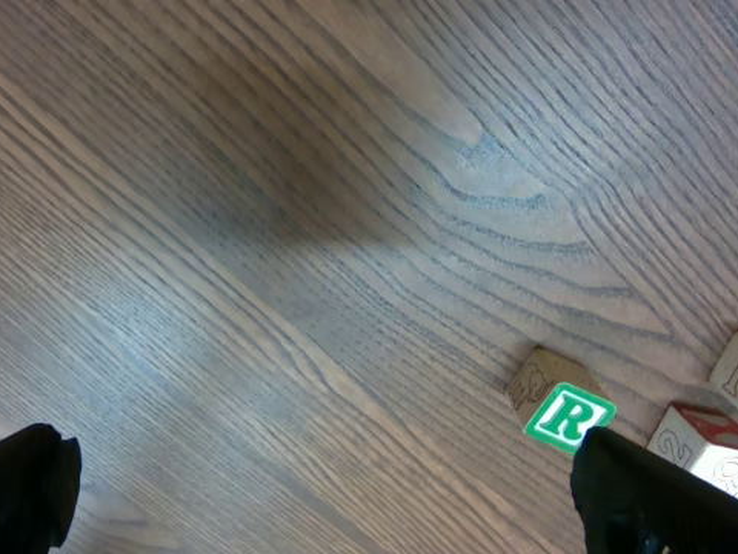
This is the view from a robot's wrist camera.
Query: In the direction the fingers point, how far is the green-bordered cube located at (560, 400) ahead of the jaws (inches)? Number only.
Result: 3.8
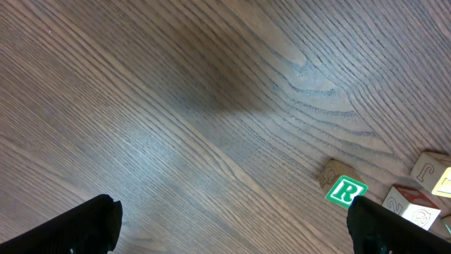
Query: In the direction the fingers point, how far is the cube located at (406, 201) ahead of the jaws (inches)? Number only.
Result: 3.8
